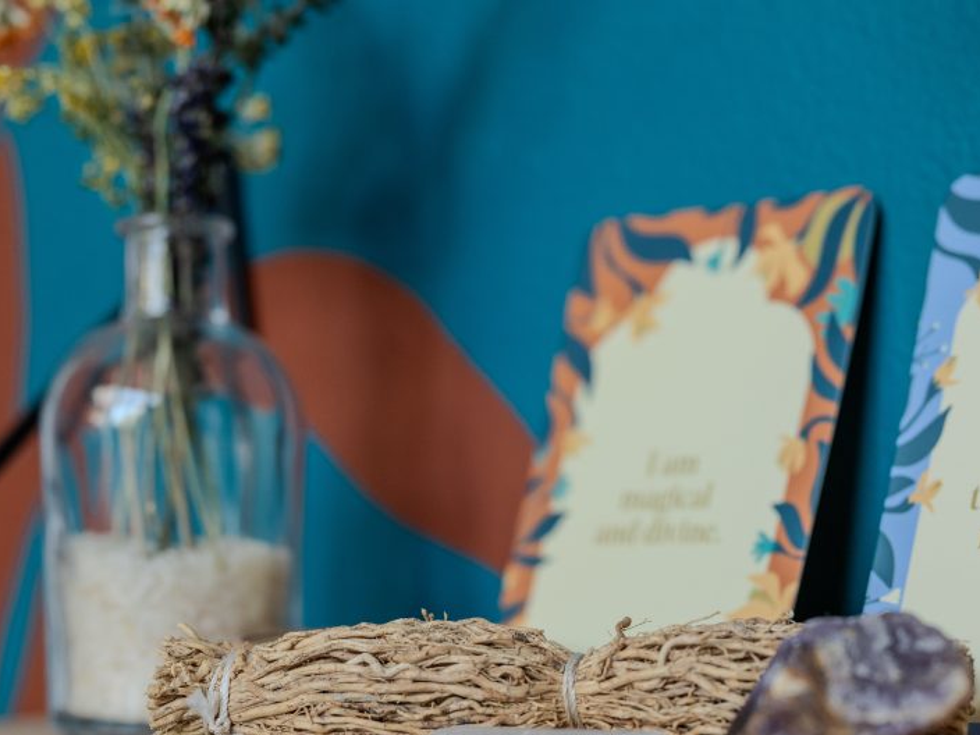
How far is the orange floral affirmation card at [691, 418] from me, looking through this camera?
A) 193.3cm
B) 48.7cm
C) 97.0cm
B)
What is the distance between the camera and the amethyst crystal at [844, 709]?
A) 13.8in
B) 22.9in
A)
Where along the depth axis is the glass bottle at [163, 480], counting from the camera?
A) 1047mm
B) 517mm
B)
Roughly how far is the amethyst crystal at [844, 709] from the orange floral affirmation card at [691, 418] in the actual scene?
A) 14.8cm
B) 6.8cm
A)
